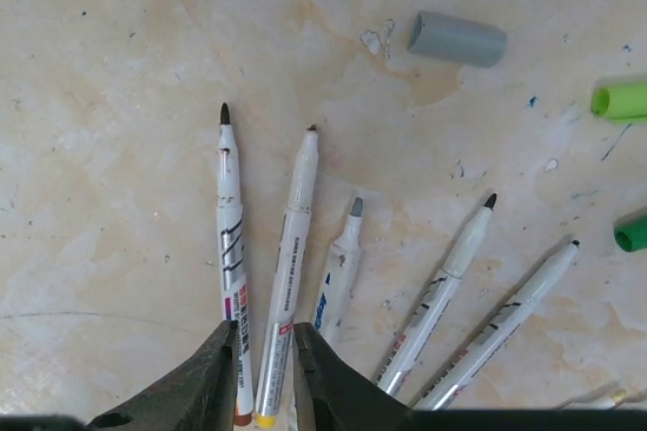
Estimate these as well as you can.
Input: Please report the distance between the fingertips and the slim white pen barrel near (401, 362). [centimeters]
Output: about 7.5 cm
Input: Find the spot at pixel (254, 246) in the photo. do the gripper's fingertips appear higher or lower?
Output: lower
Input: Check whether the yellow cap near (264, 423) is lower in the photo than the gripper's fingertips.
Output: yes
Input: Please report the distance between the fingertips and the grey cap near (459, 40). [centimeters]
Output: about 11.2 cm
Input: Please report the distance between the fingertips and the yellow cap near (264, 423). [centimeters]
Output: about 7.4 cm
